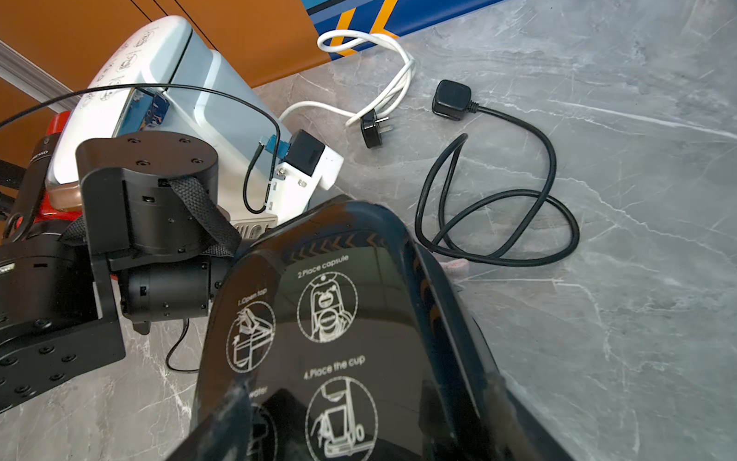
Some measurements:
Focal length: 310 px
From the lens, the spot at 93,128 is about 253 millimetres away.
In the real scene, the spot at 639,367 and the spot at 430,6 are separated by 544 millimetres, point to point.
The depth at the spot at 208,275 is 227 millimetres.
Of the two, the spot at 660,306 and the spot at 703,48, the farther is the spot at 703,48.
In camera coordinates, the spot at 244,443 has a depth of 90 millimetres.
The 3D distance between the spot at 93,128 and the spot at 244,443 comes to 283 millimetres.
The spot at 208,275 and the spot at 703,48 sit about 544 millimetres from each other.
